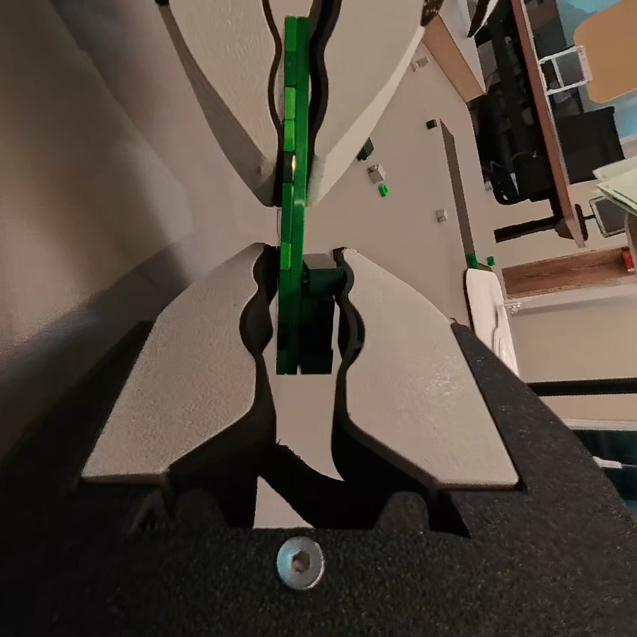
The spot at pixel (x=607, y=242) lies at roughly 2.86m from the camera.
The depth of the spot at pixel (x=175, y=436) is 0.07m.
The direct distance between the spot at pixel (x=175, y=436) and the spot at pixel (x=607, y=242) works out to 3.50m.
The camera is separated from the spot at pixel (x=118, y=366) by 0.08m.
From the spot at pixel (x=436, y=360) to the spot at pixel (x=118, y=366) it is 0.06m.
